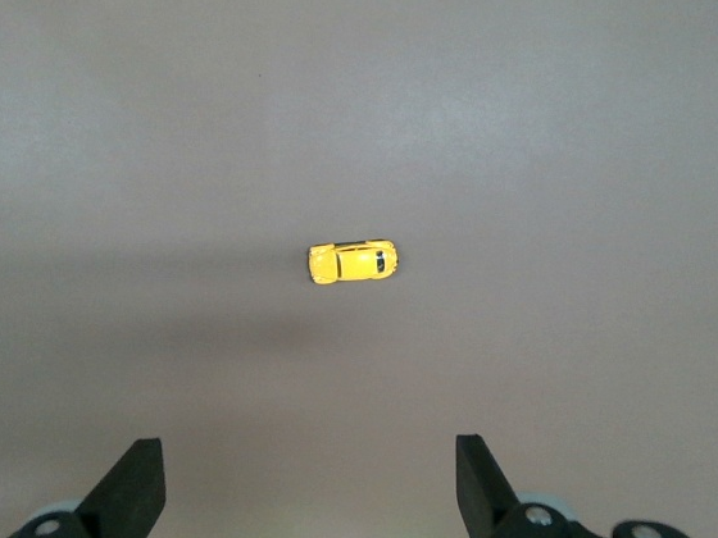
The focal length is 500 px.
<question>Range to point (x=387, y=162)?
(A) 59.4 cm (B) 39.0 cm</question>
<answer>A</answer>
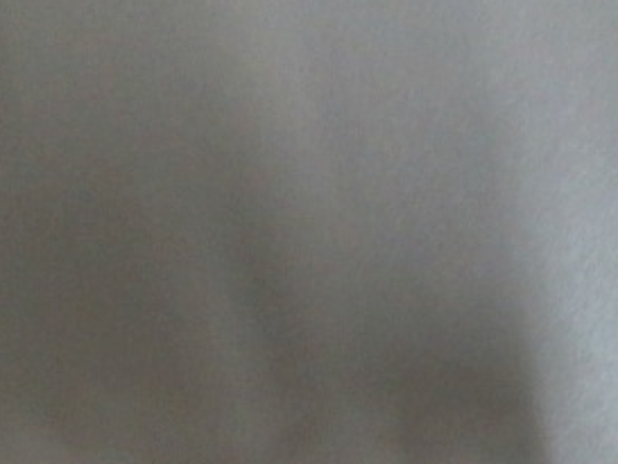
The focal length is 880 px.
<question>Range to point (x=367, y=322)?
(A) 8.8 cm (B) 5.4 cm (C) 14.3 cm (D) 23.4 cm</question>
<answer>D</answer>
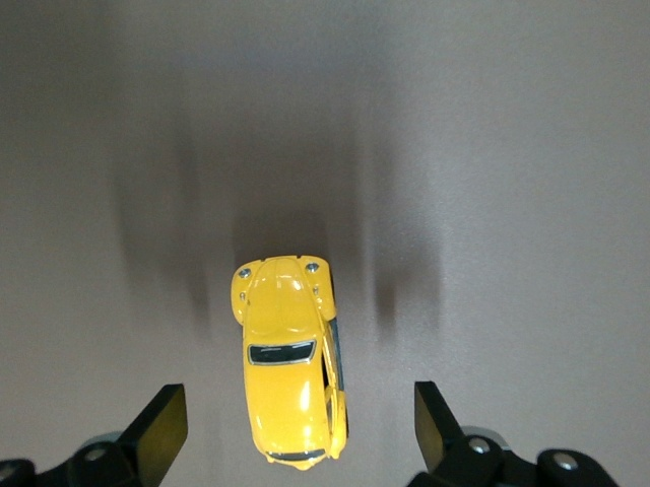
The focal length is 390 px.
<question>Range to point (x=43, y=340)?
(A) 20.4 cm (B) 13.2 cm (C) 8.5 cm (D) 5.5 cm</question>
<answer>A</answer>
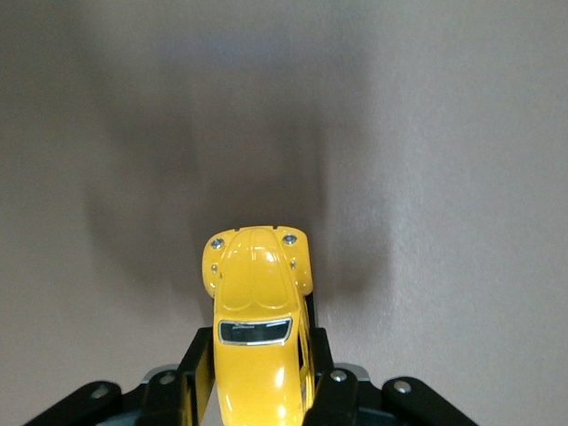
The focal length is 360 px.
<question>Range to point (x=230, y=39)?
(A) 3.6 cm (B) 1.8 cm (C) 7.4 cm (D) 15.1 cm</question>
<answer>D</answer>
